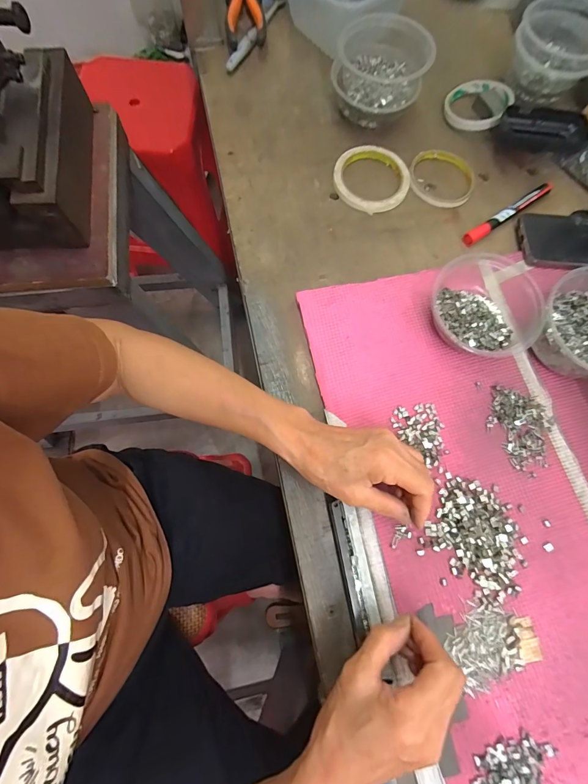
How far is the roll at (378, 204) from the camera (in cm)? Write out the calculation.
Opposite edges: (332, 180), (410, 180)
Physical span across the view ≈ 10.1 cm
Span in pixels = 410 − 332 = 78 px
Focal length ≈ 360 px
Depth = focal length × physical span / span in pixels = 360 × 10.1 / 78 = 46.6 cm
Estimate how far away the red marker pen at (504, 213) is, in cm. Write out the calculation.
Opposite edges: (463, 242), (552, 185)
Physical span across the view ≈ 13.4 cm
Span in pixels = √((552 − 463)² + (242 − 185)²) = 106 px
Depth = focal length × physical span / span in pixels = 360 × 13.4 / 106 = 45.5 cm
